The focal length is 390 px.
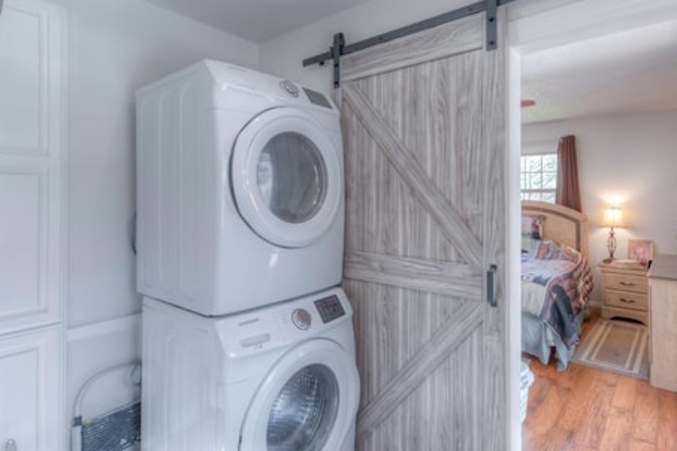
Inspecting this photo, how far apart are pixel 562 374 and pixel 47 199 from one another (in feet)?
11.1

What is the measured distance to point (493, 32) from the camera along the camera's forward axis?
1.33m

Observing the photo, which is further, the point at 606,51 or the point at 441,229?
the point at 606,51

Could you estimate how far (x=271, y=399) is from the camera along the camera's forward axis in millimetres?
1403

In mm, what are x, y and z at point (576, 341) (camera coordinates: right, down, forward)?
(2059, 990, 3237)

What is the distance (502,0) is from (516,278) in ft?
3.39

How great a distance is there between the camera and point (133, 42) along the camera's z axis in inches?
74.0

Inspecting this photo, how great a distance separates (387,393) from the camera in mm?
1783

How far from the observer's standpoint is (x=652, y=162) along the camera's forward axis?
398 cm

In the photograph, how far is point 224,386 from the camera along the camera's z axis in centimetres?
132

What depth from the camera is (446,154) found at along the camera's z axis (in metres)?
1.52

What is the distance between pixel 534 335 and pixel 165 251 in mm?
2801

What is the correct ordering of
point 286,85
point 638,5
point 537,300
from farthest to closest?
point 537,300 > point 286,85 > point 638,5

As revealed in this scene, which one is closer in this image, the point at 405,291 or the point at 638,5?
the point at 638,5

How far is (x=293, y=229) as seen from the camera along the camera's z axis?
151cm

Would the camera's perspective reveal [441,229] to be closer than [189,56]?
Yes

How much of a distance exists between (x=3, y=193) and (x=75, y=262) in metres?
0.37

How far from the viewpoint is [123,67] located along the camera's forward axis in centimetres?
185

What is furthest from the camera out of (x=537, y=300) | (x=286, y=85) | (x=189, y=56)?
(x=537, y=300)

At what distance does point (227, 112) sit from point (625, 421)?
110 inches

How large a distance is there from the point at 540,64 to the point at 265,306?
2.57m

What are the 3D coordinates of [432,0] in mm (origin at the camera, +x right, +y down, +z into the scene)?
(405, -963, 1545)

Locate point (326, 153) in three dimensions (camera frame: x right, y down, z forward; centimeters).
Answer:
(-4, -31, 164)
